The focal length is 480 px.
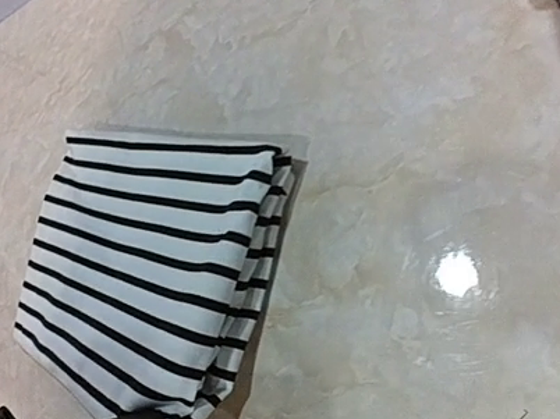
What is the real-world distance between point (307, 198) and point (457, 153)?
3.47 inches

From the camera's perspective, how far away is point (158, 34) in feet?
1.292

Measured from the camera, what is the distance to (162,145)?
1.092ft

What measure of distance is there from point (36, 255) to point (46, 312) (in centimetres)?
5.7

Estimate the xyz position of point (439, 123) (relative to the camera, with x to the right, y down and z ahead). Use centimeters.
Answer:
(8.5, -4.7, 24.3)

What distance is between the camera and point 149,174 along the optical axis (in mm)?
324

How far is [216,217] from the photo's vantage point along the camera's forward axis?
0.919ft

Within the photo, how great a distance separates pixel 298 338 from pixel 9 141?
0.436m

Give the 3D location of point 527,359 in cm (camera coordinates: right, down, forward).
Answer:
(11.3, 6.8, 18.9)

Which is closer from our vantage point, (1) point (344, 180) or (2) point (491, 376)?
(2) point (491, 376)

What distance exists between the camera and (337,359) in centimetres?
23.6

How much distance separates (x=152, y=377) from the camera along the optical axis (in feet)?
0.833

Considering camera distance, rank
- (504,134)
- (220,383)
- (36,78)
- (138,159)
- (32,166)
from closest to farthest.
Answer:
(504,134) → (220,383) → (138,159) → (32,166) → (36,78)

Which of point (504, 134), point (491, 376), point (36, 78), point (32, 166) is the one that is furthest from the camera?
point (36, 78)

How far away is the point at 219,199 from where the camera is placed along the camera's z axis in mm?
285

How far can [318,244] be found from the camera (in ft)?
0.854

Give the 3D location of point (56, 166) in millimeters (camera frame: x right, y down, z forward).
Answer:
(-213, -42, 419)

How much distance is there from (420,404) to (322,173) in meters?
0.137

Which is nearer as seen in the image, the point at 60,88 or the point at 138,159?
the point at 138,159

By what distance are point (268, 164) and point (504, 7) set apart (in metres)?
0.170

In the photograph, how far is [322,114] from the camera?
0.282 meters

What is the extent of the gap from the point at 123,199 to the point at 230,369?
0.148 m
